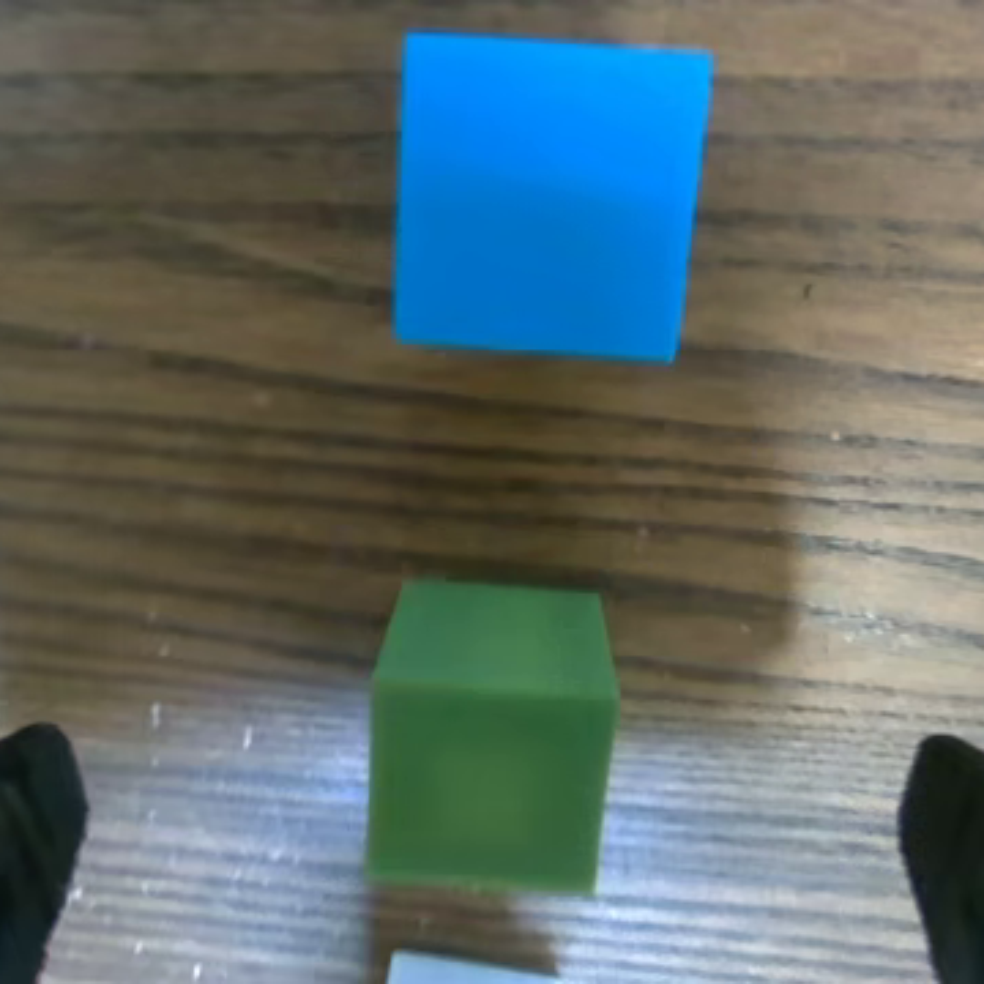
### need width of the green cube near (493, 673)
2.5 centimeters

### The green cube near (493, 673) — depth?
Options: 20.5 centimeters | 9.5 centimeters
9.5 centimeters

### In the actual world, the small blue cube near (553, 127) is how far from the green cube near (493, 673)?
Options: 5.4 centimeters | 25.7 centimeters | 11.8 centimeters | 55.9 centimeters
5.4 centimeters

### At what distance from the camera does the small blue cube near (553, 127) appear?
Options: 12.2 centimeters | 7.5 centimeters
7.5 centimeters

